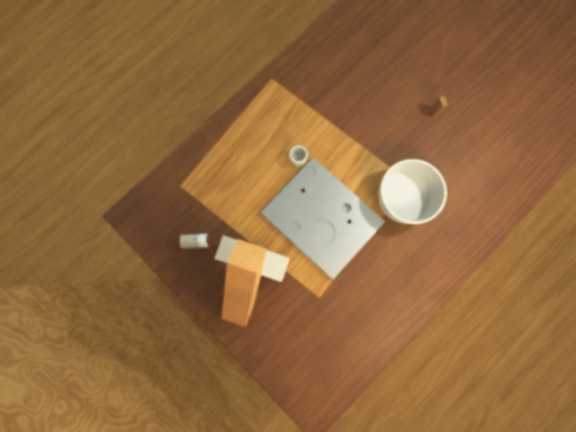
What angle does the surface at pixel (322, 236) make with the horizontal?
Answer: 0 degrees
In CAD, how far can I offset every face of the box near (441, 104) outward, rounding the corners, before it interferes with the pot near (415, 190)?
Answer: 12 centimetres
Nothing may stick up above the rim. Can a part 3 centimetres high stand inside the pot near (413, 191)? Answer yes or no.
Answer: yes
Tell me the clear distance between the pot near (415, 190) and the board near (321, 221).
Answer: 1 centimetre
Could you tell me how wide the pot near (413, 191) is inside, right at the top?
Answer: 11 centimetres
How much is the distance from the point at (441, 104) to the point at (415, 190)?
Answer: 17 centimetres
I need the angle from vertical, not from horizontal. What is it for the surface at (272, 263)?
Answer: 90 degrees
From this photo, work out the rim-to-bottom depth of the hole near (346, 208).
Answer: 1 centimetre
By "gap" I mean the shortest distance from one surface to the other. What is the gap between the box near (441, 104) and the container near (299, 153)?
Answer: 27 centimetres
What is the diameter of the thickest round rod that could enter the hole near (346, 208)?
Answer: 2 centimetres
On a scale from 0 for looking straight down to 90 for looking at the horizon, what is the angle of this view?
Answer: 8 degrees
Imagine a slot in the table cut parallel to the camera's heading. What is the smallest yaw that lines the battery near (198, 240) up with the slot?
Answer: 86 degrees
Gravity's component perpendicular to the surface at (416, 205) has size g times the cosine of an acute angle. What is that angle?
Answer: 0 degrees
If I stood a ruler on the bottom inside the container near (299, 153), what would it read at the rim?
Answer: 2 centimetres
